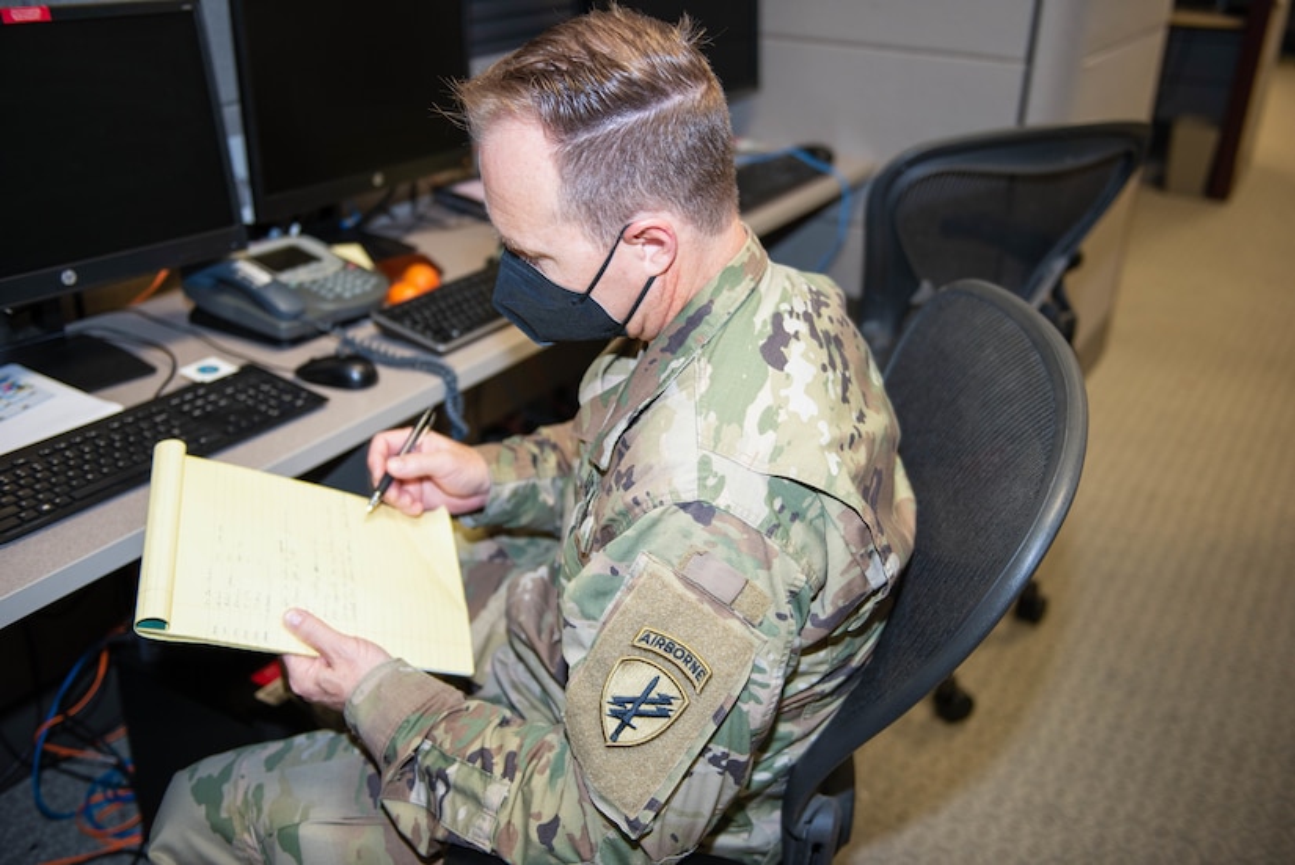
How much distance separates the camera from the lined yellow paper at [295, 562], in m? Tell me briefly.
Around 1.41 meters.
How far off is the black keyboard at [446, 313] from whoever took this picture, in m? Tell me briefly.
Depth: 1.81 meters.
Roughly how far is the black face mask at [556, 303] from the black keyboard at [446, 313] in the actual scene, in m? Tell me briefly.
roughly 0.46 meters
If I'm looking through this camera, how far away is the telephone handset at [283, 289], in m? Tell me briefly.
Approximately 1.77 meters.
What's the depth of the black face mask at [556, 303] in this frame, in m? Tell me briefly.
Depth: 1.38 meters.
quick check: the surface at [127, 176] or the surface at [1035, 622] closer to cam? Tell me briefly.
Looks like the surface at [127, 176].
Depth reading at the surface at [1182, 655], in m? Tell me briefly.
The surface at [1182, 655] sits about 2.23 meters away.
